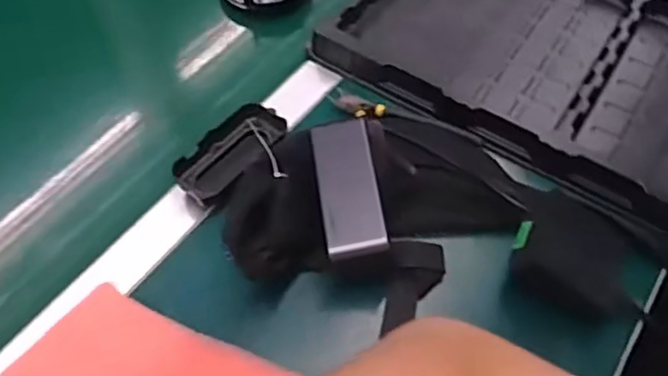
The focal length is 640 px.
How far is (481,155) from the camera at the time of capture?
23.46 inches

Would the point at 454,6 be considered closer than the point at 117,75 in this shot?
Yes

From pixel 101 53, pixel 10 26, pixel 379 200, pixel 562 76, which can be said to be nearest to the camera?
pixel 379 200

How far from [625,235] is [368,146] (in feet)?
0.75

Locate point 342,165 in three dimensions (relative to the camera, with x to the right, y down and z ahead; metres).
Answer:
(0.007, -0.018, 0.515)

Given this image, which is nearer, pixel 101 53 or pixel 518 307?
pixel 518 307

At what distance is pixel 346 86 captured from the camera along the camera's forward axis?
0.64 meters

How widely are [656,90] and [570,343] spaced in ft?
0.98

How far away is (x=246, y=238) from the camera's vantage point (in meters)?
0.47

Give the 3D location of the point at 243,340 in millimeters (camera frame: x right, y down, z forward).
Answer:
(-72, 122, 513)

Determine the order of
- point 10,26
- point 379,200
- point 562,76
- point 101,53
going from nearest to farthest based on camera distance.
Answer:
point 379,200 → point 562,76 → point 10,26 → point 101,53

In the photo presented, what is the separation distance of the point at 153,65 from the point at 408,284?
768mm

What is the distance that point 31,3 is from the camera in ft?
3.14

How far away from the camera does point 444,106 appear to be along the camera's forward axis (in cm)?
61.8

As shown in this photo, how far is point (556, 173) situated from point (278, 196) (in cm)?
26.3

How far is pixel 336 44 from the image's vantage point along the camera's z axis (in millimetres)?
652

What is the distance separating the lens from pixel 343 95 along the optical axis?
0.62 m

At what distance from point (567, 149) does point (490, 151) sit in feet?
0.23

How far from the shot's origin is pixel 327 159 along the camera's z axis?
52.0cm

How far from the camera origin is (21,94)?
1024 mm

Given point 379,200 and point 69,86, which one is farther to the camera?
point 69,86

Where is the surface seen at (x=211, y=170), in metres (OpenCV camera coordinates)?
(-0.111, -0.016, 0.583)

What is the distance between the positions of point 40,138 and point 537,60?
825mm
